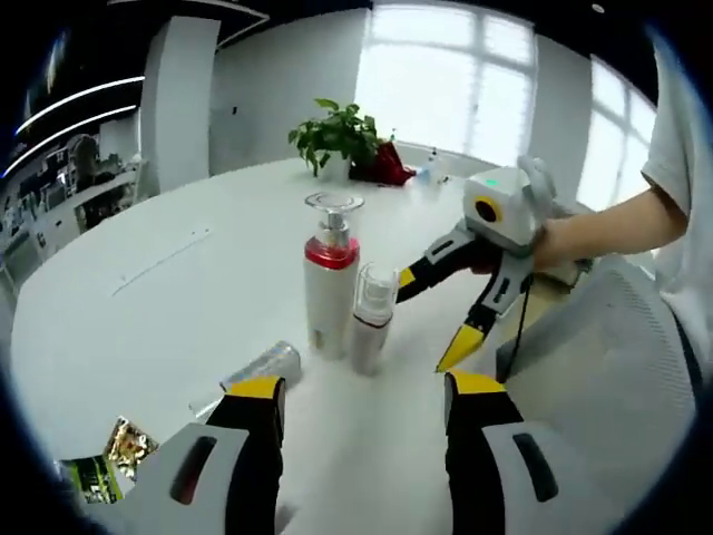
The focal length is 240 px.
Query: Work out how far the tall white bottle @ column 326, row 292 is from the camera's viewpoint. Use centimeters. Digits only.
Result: 19.2
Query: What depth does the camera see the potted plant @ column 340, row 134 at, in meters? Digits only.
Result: 0.780
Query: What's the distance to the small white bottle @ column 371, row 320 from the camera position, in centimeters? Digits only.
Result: 18.3
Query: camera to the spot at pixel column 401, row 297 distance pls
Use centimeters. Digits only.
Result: 23.6
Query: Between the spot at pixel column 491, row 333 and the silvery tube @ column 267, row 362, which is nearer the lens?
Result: silvery tube @ column 267, row 362
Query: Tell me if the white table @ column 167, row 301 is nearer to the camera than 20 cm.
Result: No.
